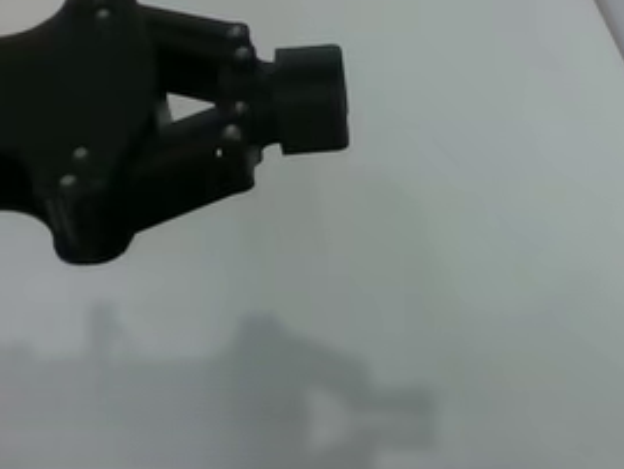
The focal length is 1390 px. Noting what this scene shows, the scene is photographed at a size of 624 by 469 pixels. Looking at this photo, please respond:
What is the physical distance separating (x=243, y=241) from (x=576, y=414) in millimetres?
164

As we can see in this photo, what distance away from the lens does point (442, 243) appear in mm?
639

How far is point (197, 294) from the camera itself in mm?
598

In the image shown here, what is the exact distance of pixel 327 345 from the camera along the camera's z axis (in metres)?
0.596

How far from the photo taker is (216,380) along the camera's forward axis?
0.577m

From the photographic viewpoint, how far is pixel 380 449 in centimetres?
57.3

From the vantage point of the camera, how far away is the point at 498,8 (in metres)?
0.732

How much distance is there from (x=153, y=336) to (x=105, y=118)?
217 mm

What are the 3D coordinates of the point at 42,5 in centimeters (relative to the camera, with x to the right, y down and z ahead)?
(-12.4, -10.6, 67.1)

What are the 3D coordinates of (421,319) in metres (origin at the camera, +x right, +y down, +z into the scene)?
(0.048, 0.038, 0.613)

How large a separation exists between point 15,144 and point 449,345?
279 mm

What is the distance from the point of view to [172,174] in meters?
0.384

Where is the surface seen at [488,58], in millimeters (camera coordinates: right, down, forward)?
(90, -89, 710)

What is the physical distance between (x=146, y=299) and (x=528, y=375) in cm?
16.8

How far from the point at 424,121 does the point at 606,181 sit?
0.311 ft

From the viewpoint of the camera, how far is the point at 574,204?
0.667m

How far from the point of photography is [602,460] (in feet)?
1.938

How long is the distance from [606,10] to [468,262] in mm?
195
